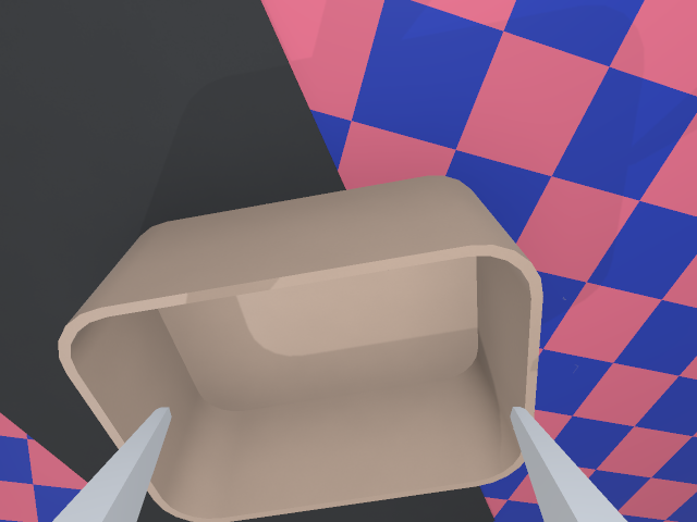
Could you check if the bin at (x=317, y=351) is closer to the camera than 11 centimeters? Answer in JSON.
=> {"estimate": false}
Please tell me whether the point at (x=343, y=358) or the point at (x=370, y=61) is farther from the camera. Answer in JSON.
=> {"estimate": "point at (x=343, y=358)"}
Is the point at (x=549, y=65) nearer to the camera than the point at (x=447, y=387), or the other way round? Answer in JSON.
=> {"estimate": "point at (x=549, y=65)"}
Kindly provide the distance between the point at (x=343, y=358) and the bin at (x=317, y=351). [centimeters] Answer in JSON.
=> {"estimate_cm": 1.4}
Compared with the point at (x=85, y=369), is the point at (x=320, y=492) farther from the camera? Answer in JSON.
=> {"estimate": true}
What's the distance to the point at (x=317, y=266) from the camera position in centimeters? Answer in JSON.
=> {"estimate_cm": 12.3}
